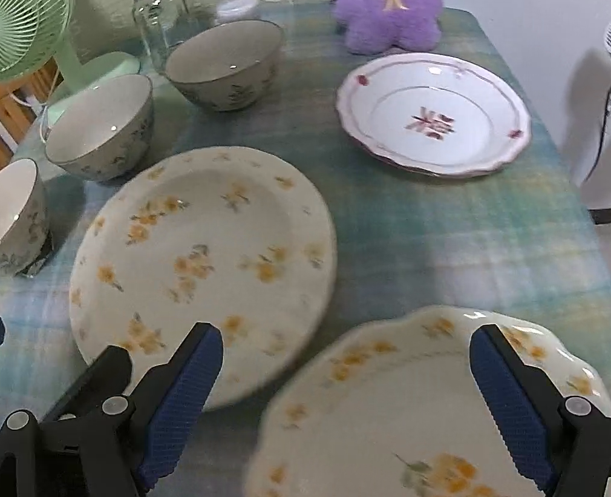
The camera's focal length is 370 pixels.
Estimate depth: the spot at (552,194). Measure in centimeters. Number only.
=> 26.8
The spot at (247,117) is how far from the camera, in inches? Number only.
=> 14.5
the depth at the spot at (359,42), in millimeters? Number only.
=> 389
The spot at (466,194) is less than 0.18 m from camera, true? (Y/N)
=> N
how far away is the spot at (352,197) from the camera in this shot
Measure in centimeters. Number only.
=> 29.5
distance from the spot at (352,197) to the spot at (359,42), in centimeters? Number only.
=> 22.3
